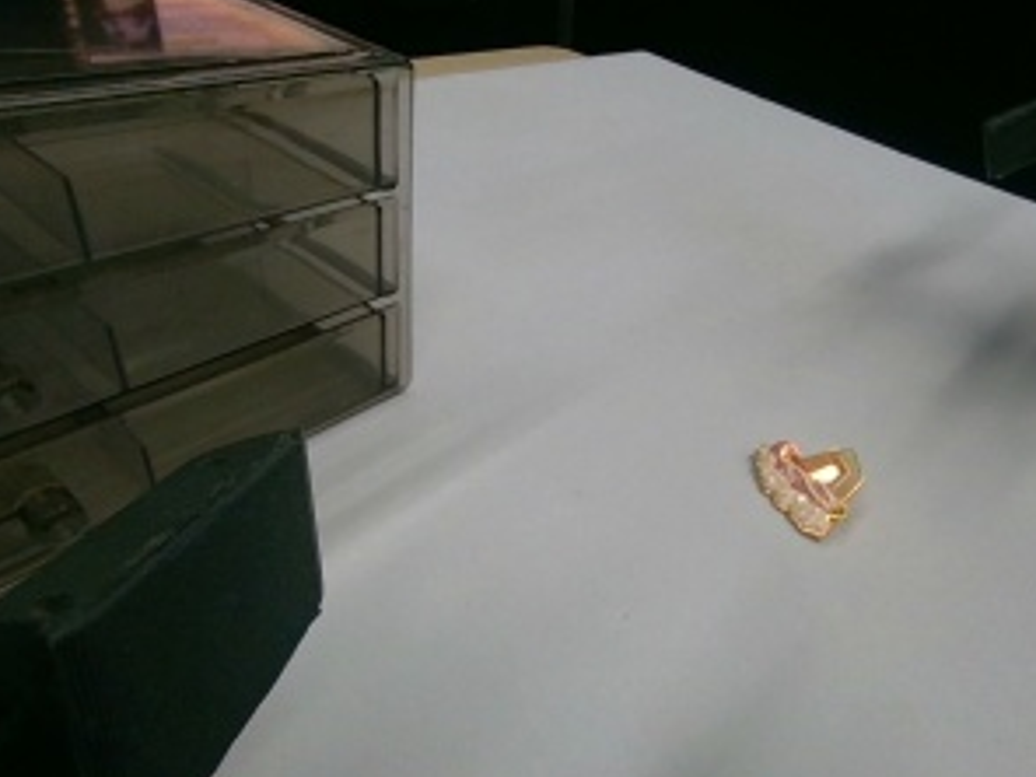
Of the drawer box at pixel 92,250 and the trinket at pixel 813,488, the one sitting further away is the trinket.
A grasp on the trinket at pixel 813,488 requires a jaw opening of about 3 cm.
